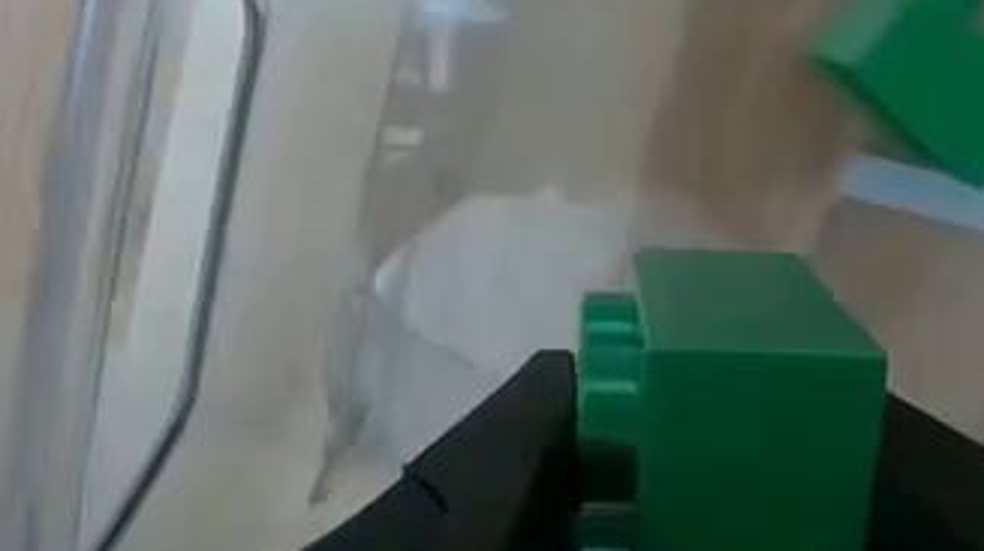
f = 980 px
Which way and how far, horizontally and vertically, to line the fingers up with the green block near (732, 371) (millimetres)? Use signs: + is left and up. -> -2, +18
